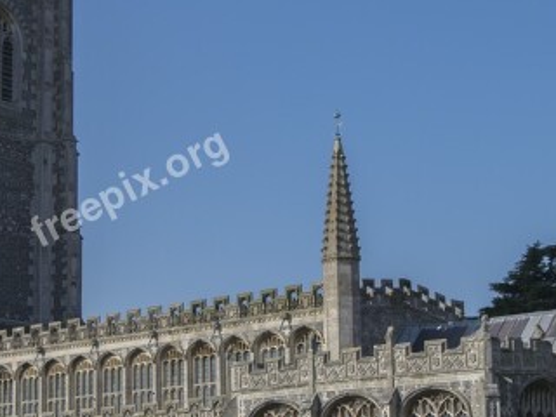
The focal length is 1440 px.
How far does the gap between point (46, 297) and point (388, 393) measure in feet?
101

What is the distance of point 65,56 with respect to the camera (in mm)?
73859

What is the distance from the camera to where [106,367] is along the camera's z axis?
198 feet

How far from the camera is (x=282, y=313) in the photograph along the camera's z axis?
54.3 m

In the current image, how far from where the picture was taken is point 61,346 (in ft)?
203

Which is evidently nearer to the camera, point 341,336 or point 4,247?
point 341,336

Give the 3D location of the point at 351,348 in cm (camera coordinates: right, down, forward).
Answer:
(219, 416, 4316)

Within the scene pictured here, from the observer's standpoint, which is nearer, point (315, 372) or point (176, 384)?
point (315, 372)

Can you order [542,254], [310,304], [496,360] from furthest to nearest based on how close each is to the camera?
[542,254] > [310,304] > [496,360]

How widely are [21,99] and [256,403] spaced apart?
105 feet

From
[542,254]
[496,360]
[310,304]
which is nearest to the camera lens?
[496,360]

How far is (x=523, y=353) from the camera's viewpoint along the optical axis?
136ft

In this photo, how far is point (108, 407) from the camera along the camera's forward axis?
58461mm

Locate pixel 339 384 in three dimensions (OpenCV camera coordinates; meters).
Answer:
(1.82, 5.21, 42.83)

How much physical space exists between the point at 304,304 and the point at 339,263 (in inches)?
271

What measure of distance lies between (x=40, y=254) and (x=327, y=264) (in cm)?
2548

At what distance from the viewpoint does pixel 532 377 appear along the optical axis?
1640 inches

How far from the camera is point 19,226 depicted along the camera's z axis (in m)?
69.1

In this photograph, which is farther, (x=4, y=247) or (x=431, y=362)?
(x=4, y=247)

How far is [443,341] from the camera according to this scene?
137 ft

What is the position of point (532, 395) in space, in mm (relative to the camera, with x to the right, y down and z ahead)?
(7285, 5369, 42025)

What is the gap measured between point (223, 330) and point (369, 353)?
1201 cm

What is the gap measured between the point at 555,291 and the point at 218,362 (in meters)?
17.6
